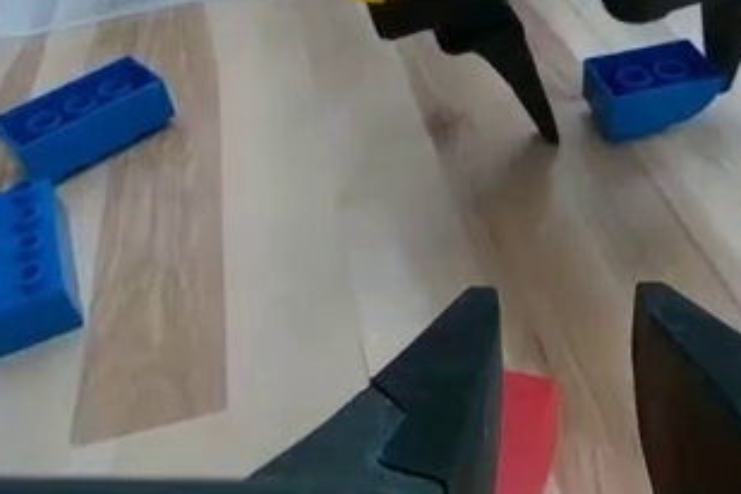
Question: The blue block near (104, 111) width (millimeters)? Digits only.
Answer: 34

Question: Please estimate the real-world length of the blue block near (104, 111), taking its longest visible dimension. Report lengths in millimeters. Digits only.
Answer: 62

Question: What depth would a depth sensor at the camera report for the blue block near (104, 111) (millimeters)? Digits only.
Answer: 318

